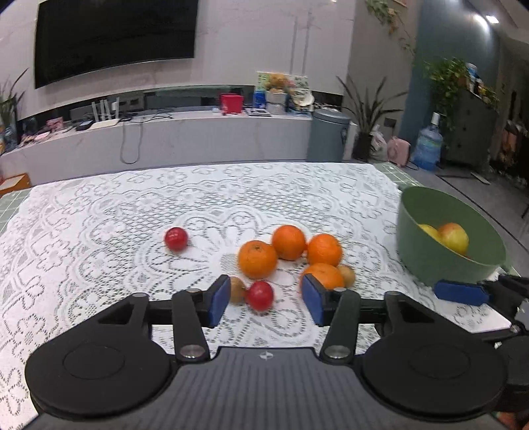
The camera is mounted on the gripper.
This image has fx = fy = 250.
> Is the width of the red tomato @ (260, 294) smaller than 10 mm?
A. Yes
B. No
B
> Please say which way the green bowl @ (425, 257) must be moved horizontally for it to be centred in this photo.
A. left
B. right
A
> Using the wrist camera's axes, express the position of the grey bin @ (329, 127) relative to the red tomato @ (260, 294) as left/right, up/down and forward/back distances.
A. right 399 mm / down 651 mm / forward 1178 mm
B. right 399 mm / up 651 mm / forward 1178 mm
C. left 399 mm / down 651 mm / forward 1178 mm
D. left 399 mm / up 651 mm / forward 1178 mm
B
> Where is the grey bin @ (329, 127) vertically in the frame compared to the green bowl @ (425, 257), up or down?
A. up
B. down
A
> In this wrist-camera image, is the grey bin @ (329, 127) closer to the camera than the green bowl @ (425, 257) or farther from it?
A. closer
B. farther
B
